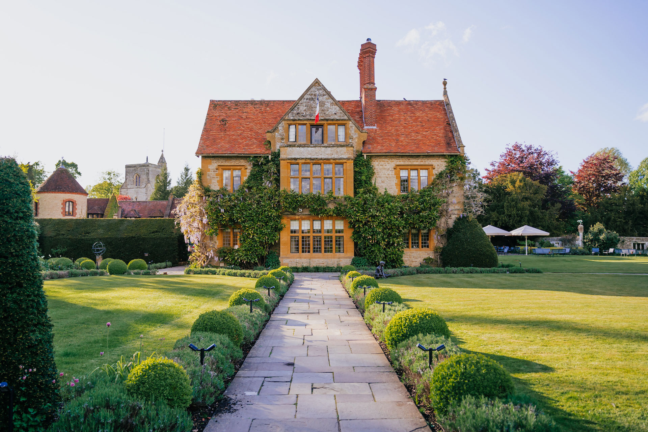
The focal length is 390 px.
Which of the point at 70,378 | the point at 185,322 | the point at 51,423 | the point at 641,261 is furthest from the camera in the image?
the point at 641,261

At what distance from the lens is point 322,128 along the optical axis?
22.0 m

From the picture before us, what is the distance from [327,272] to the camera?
2027 cm

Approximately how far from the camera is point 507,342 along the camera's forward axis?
6.81m

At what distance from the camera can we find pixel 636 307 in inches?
388

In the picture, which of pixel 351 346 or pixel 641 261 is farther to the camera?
pixel 641 261

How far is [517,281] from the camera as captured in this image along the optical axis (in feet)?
52.0

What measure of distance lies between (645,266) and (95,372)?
1126 inches

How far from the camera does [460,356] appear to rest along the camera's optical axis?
417cm

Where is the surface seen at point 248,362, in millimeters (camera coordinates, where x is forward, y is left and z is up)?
(6102, 1179, -2296)

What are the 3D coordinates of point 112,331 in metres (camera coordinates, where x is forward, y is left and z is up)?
(7.57, 4.12, -2.26)

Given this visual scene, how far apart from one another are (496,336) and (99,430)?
21.0ft

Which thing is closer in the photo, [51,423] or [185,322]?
[51,423]

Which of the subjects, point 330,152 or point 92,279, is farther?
point 330,152

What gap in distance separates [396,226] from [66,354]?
17.3m

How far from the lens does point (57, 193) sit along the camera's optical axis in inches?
1513

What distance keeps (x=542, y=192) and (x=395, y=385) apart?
43.8 m

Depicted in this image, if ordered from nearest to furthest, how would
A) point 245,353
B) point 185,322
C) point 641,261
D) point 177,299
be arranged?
point 245,353 < point 185,322 < point 177,299 < point 641,261

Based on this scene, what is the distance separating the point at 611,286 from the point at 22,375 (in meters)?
17.1

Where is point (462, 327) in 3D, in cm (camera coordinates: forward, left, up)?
(802, -287, -230)

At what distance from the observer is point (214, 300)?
446 inches

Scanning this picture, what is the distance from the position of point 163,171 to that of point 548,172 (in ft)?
185

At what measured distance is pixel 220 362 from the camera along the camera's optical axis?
209 inches
